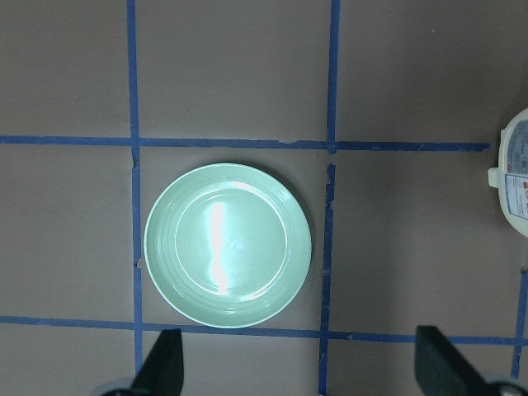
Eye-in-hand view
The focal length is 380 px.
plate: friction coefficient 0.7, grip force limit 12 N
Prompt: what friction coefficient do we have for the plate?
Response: The plate's friction coefficient is 0.7.

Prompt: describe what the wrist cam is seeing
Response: A pale green round plate sits in one cell of a blue grid on a grey surface, with part of a white-rimmed container at the right edge and dark gripper tips at the bottom.

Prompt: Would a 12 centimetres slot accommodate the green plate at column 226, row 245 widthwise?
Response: no

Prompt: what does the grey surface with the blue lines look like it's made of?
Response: It looks like a smooth painted or laminated board with blue tape stuck on it.

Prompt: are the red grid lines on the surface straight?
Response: The grid lines are blue, not red, and they look roughly straight.

